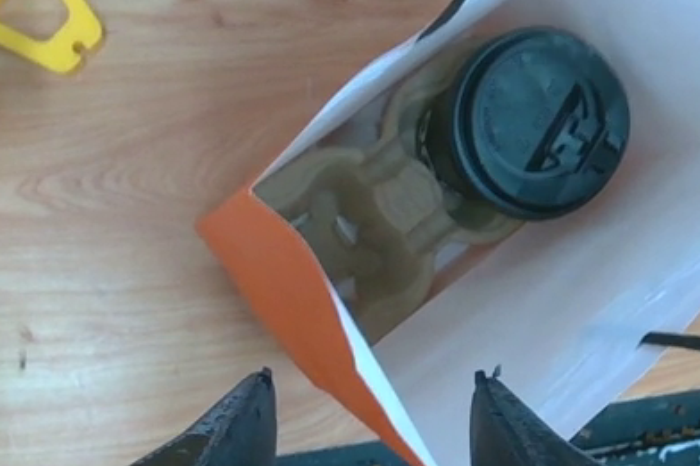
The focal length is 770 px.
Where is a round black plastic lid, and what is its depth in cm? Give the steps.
Position in the image: (536, 91)
Edges: (539, 29), (539, 218)
Apparent size = 218 - 29 = 189 px
True size ≈ 8.6 cm
Distance from the camera = focal length × true size / apparent size = 770 × 8.6 / 189 = 35.0 cm
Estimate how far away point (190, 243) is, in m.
0.45
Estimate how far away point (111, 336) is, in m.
0.44
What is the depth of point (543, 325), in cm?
28.7
